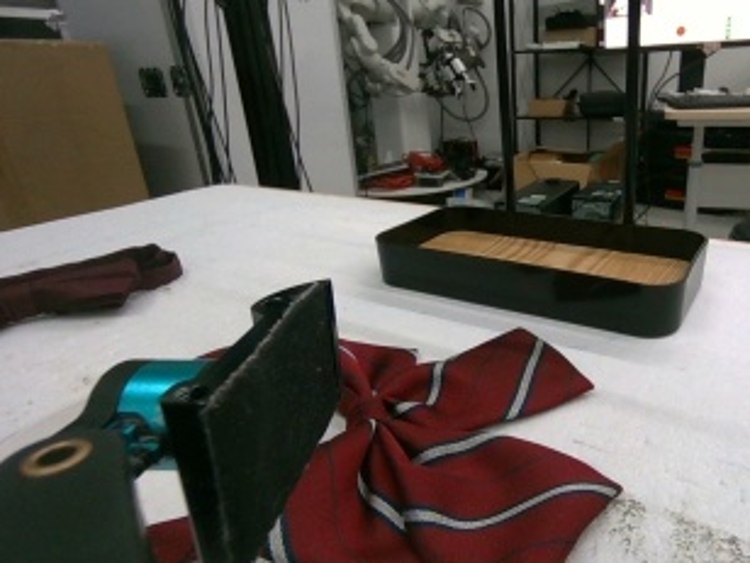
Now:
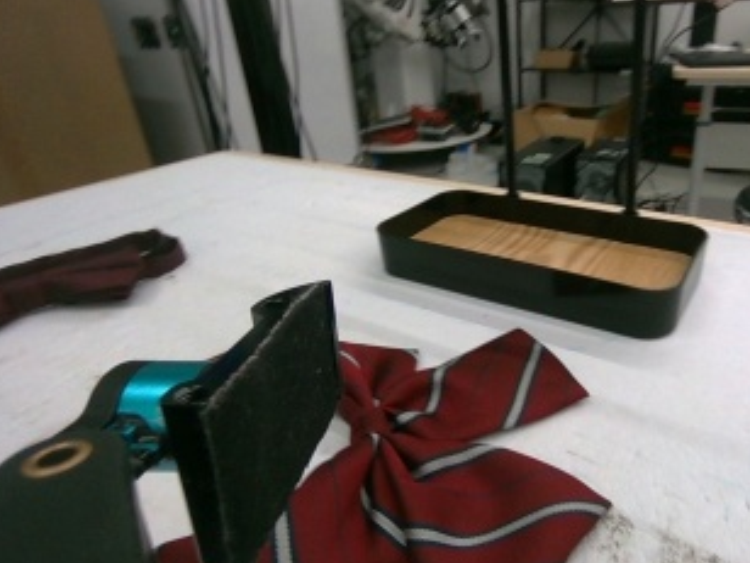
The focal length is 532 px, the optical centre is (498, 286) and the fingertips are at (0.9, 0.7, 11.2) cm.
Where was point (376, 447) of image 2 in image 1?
[373, 432]
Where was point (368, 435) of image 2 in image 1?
[366, 420]
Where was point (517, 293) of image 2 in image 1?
[517, 298]
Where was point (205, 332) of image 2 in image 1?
[200, 338]
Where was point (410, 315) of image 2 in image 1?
[409, 320]
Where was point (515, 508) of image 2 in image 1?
[520, 491]
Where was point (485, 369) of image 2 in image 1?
[487, 363]
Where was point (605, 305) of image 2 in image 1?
[606, 308]
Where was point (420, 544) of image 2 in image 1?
[419, 525]
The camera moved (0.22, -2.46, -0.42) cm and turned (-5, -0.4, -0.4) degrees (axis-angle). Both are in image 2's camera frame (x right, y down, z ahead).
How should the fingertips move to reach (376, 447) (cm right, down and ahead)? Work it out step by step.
Match in image 1: (373, 432)
Lens distortion: small
With the camera's turn undone = (373, 432) rotated by (5, 0.4, 0.4) degrees = (378, 382)
Disparity in y = 382 - 447 = -65 px
Pixels from centre = 382 - 286 = 96 px
Depth = (focal length * move down - pixels from centre * move ahead) / disparity = (532 * (-2.46) - 96 * (-0.42)) / (-65) = (-1308.72 - (-40.32)) / (-65) = -1268.4 / (-65) = 19.5 cm
Right of the camera = (x - centre x) * depth / focal length = (376 - 498) * 19.5 / 532 = -4.5 cm
Down from the camera = (y - centre y) * depth / focal length = (447 - 286) * 19.5 / 532 = 5.9 cm
Offset = (right, down, depth) - fingertips = (-4.5, 5.9, 19.5) - (0.9, 0.7, 11.2) = (-5.4, 5.2, 8.3) cm
Between the fingers? no
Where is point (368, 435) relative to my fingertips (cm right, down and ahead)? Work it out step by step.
Match in image 1: (366, 420)
Lens distortion: small
With the camera's turn undone = (366, 420) rotated by (5, 0.4, 0.4) degrees = (371, 371)
Disparity in y = 371 - 435 = -64 px
Pixels from centre = 371 - 286 = 85 px
Depth = (focal length * move down - pixels from centre * move ahead) / disparity = (532 * (-2.46) - 85 * (-0.42)) / (-64) = (-1308.72 - (-35.7)) / (-64) = -1273.02 / (-64) = 19.9 cm
Right of the camera = (x - centre x) * depth / focal length = (368 - 498) * 19.9 / 532 = -4.9 cm
Down from the camera = (y - centre y) * depth / focal length = (435 - 286) * 19.9 / 532 = 5.6 cm
Offset = (right, down, depth) - fingertips = (-4.9, 5.6, 19.9) - (0.9, 0.7, 11.2) = (-5.8, 4.9, 8.7) cm
Between the fingers? no
